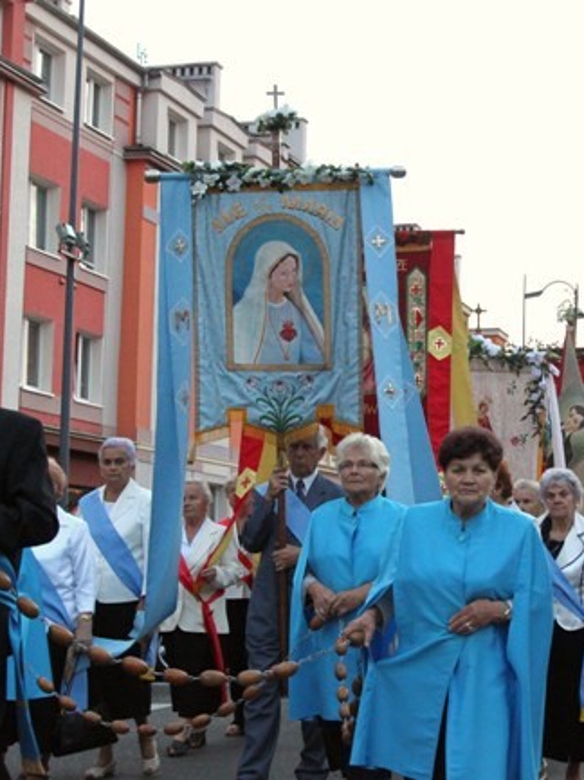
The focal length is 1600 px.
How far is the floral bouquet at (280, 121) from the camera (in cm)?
1079.3
